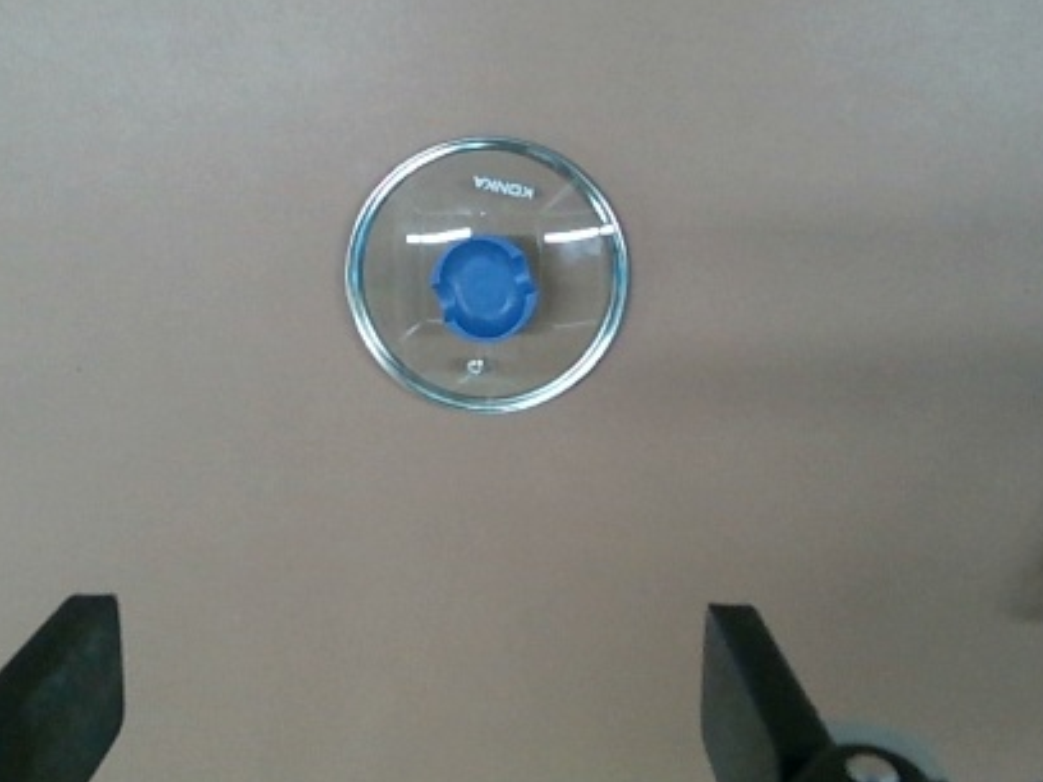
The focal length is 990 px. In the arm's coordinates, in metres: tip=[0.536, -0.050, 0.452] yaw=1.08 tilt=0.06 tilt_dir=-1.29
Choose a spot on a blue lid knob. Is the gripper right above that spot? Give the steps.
Blue lid knob: at (481, 282)
Spot straight below the gripper: (487, 306)
Offset right in the picture ≈ -0.003 m
Offset up in the picture ≈ 0.013 m
Picture right, in the arm's axes = (cos(yaw), sin(yaw)) = (cos(1.08), sin(1.08)) = (0.471, 0.882)
Picture up, in the arm's axes = (-sin(yaw), cos(yaw)) = (-0.882, 0.471)
Move = offset right * picture right + offset up * picture up = -0.003 * (0.471, 0.882) + 0.013 * (-0.882, 0.471) = (-0.013, 0.003) m
Goal = tip + move = (0.536, -0.050) + (-0.013, 0.003) = (0.523, -0.047) m
Distance to move = sqrt((-0.013)^2 + 0.003^2) = 0.013 m
Lined up (within 0.02 m)? 0.013 < 0.02, so yes
